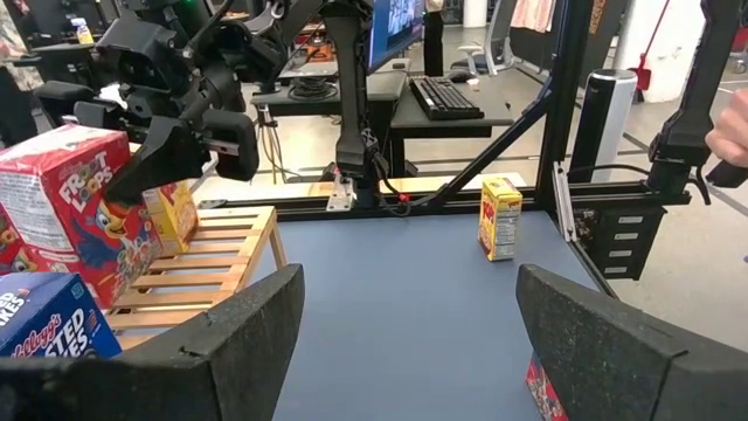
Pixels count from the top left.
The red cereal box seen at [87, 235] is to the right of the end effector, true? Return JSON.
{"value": false}

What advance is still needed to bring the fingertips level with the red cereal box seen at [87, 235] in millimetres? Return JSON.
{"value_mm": 141}

